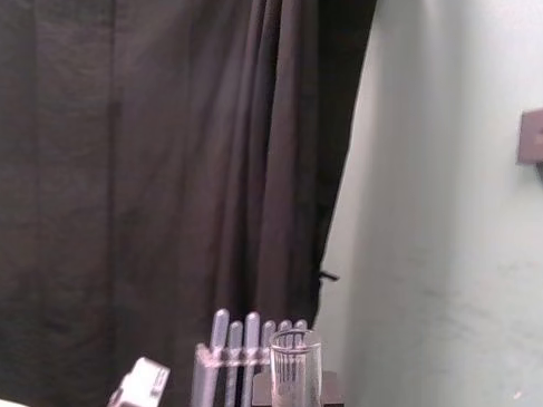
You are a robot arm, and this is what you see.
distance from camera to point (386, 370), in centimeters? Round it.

111 centimeters

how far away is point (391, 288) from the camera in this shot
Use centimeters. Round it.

112 centimeters

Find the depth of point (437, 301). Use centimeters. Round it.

96 centimeters

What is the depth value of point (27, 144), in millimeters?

1122 millimeters

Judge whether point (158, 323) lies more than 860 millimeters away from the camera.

Yep

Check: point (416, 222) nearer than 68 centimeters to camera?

Nope

